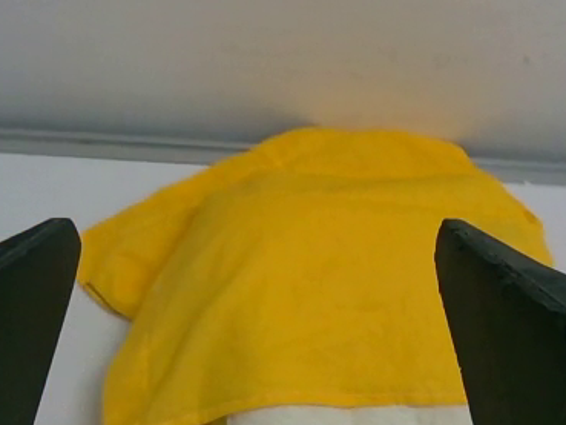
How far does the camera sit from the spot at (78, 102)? about 71.4 cm
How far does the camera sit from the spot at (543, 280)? about 10.2 cm
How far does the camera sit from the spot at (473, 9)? about 65.5 cm
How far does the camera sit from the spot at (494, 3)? about 65.0 cm
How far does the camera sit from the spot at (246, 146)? about 76.4 cm
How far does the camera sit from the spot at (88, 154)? about 70.9 cm
